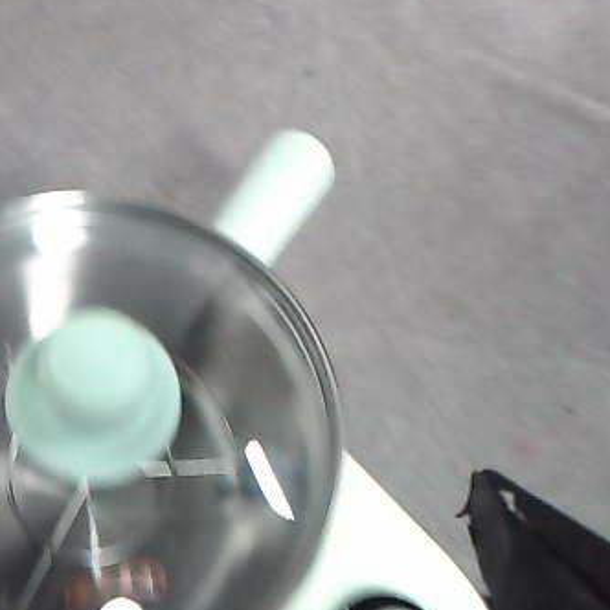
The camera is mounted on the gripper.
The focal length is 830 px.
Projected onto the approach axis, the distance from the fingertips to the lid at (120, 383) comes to 10 cm.
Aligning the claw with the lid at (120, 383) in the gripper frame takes 3 cm to the left and 3 cm down.
